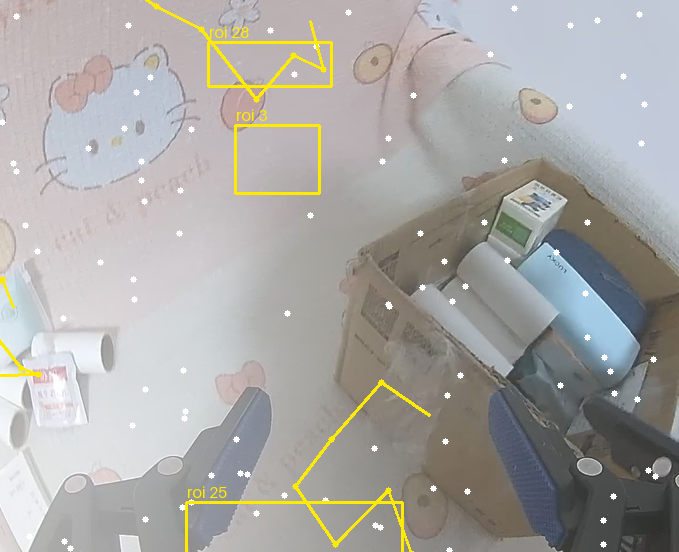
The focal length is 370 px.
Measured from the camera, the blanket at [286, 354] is 0.38 m away.
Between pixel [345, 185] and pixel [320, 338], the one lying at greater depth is pixel [345, 185].
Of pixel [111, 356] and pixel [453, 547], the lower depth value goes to pixel [453, 547].
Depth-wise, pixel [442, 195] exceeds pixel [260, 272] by 0.09 m.
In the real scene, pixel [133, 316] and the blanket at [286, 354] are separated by 0.19 m, point to point.
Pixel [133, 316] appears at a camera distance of 0.37 m.
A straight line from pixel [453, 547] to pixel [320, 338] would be 0.26 m long.
